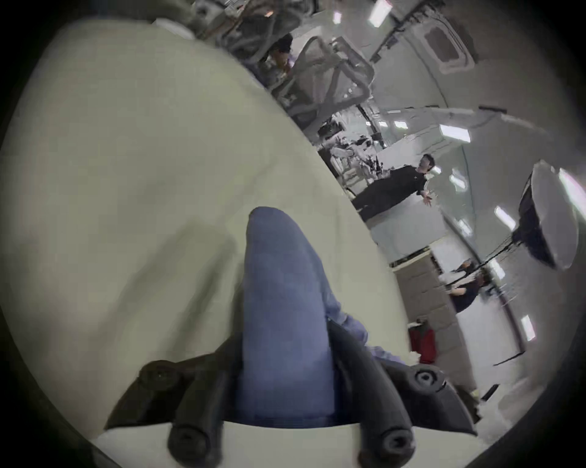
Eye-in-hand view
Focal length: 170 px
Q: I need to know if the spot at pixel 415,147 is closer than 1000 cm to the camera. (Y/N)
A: Y
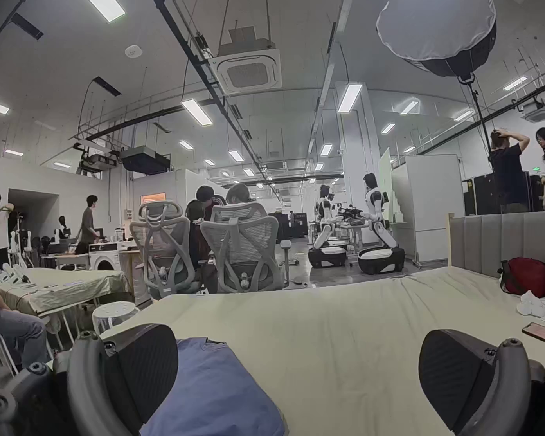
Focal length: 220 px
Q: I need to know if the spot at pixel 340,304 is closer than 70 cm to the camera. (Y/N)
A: N
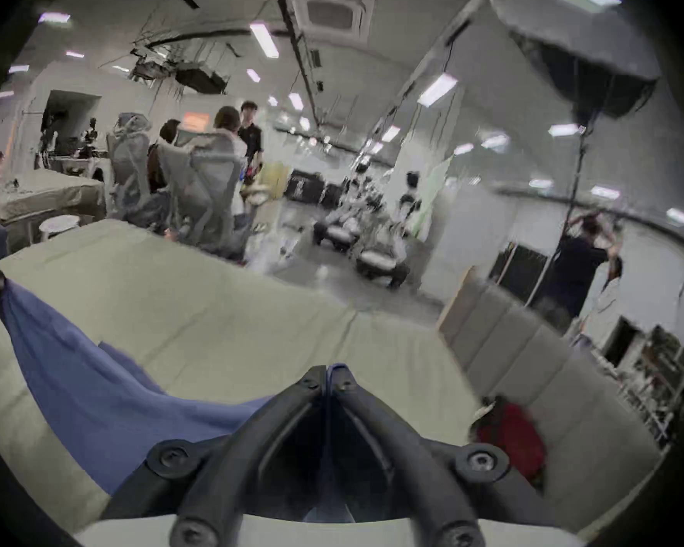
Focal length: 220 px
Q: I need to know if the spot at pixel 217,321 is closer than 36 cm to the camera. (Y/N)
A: N
